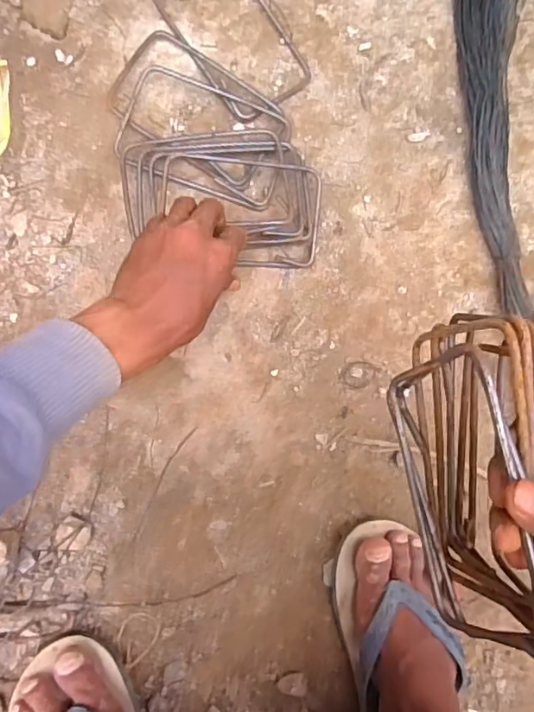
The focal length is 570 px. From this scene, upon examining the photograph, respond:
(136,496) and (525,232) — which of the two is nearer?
(136,496)

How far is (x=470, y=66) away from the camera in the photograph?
56.2 centimetres

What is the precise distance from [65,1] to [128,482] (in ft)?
1.511

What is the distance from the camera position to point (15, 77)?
543 mm

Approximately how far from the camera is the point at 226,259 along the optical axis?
0.421 m

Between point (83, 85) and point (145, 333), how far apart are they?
1.006 ft

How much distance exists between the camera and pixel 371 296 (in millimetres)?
553

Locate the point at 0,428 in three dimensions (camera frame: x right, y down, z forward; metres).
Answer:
(-0.140, 0.038, 0.304)

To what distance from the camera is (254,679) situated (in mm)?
526

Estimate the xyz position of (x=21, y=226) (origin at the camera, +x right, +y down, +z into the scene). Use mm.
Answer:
(-226, -119, 530)

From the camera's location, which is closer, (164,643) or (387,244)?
(164,643)

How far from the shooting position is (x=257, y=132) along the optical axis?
54.9 centimetres

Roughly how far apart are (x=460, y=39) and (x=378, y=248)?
9.25 inches

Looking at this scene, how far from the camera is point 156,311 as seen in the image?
15.24 inches

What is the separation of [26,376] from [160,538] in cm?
24.9

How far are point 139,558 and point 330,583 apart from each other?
0.571 feet

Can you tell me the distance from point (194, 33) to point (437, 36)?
24.8cm

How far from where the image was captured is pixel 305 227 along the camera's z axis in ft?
1.747

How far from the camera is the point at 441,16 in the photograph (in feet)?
1.912

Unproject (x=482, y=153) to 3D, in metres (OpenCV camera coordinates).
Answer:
(0.210, -0.198, 0.546)
